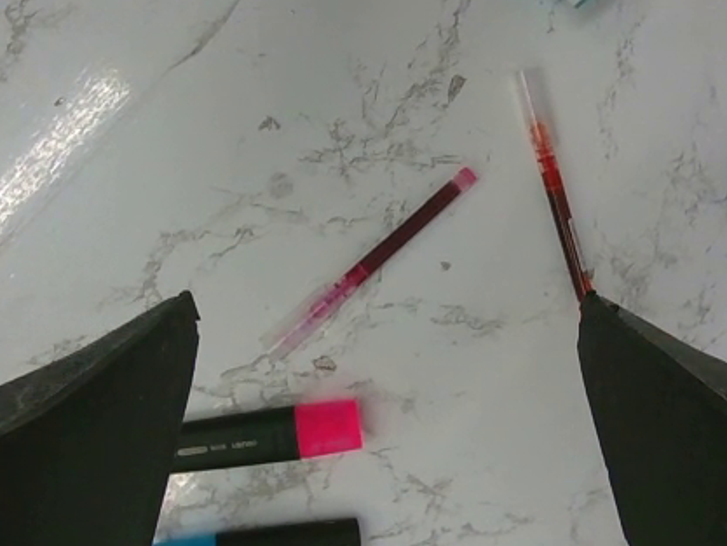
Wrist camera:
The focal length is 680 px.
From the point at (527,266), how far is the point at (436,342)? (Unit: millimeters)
65 millimetres.
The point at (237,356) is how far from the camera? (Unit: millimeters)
359 millimetres.
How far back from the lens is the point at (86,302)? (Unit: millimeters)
349 millimetres.
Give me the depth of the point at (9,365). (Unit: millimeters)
348 millimetres.
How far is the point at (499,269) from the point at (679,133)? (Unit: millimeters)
129 millimetres.
